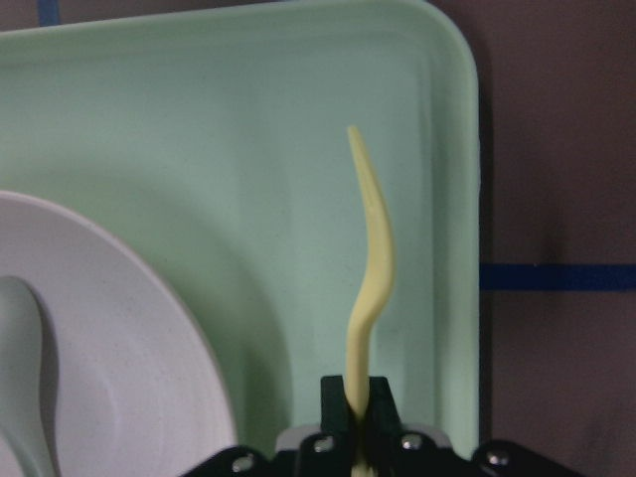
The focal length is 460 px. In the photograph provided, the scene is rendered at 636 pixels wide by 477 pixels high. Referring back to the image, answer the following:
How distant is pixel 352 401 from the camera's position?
0.14 metres

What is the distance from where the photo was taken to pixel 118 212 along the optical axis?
0.655 feet

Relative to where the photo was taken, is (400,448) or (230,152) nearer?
(400,448)

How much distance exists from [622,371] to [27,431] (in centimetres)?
24.0

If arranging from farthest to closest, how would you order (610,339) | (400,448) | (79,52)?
(79,52), (610,339), (400,448)

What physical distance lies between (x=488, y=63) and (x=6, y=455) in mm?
267

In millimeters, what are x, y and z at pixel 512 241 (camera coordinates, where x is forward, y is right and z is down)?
(177, 74, 1)

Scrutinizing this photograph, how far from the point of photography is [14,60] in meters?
0.20

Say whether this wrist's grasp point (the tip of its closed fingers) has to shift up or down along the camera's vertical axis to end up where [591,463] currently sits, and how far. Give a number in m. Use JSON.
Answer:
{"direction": "down", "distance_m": 0.028}

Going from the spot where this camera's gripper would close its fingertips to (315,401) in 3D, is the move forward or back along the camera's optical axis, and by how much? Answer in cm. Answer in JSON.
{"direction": "forward", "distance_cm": 3.1}

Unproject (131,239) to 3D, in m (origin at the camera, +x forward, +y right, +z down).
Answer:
(0.200, -0.081, 0.000)

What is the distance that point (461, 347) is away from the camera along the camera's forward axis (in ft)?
0.59

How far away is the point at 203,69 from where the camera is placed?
18.9cm

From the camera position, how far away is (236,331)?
195 mm

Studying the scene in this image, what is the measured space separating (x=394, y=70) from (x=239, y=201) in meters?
0.08

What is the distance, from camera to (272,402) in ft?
0.64

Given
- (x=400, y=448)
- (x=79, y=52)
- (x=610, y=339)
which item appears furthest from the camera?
(x=79, y=52)

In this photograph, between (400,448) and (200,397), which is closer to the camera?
(400,448)

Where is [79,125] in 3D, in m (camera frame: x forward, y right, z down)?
(0.199, -0.103, -0.050)

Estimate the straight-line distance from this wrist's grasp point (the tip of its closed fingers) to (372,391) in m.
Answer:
0.02

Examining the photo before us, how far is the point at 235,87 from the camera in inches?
7.36

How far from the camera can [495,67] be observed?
0.17 m

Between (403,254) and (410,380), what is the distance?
0.167ft

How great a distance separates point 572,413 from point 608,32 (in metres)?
0.14

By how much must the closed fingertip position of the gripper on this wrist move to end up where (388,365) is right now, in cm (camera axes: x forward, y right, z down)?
(2.7, 1.6, -0.7)

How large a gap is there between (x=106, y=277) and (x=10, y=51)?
0.11 metres
